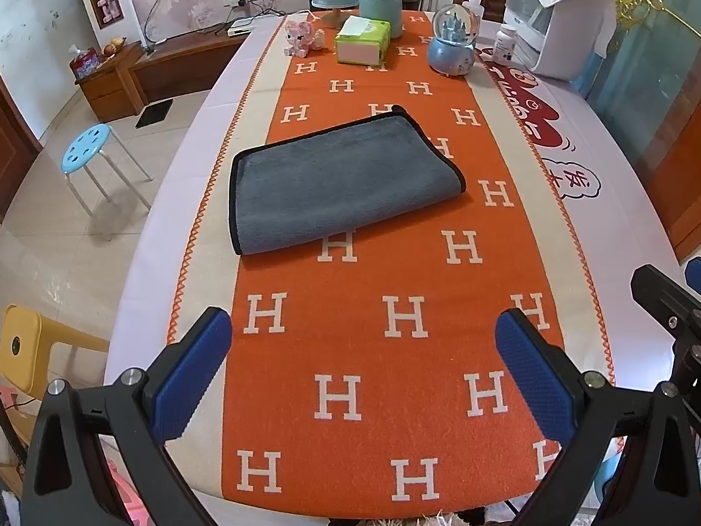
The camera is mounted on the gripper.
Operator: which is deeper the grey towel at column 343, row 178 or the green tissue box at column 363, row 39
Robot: green tissue box
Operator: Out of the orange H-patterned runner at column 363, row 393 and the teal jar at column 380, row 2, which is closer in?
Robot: orange H-patterned runner
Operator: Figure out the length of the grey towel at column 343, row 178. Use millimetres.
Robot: 297
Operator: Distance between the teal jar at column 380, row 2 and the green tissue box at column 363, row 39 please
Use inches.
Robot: 5.9
